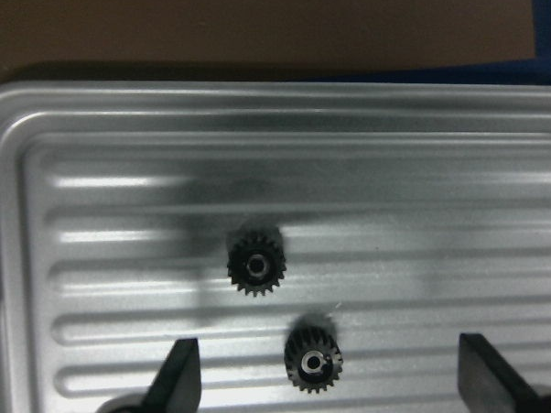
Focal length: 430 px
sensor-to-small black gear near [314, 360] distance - 6.4 inches
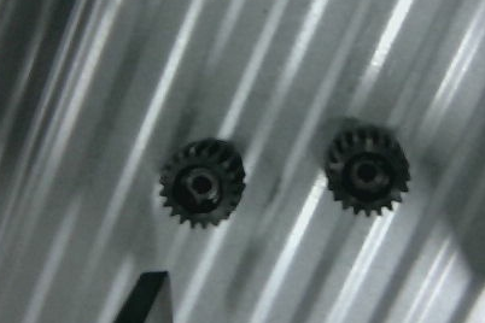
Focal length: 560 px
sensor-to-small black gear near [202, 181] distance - 5.8 inches
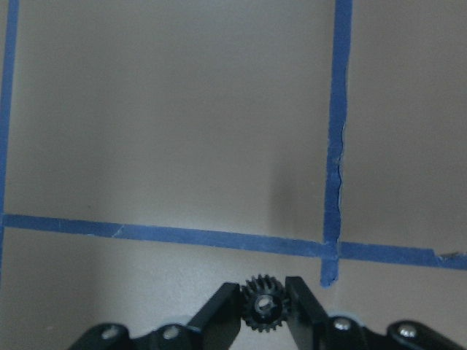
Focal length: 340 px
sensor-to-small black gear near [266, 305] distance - 5.1 inches
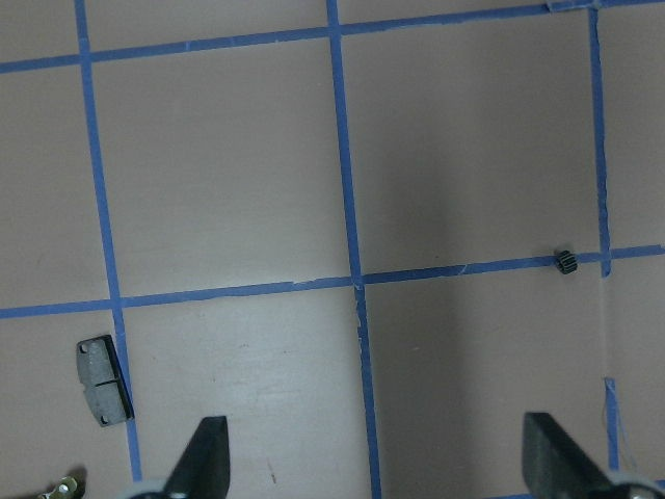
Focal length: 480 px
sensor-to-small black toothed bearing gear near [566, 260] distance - 18.4 inches
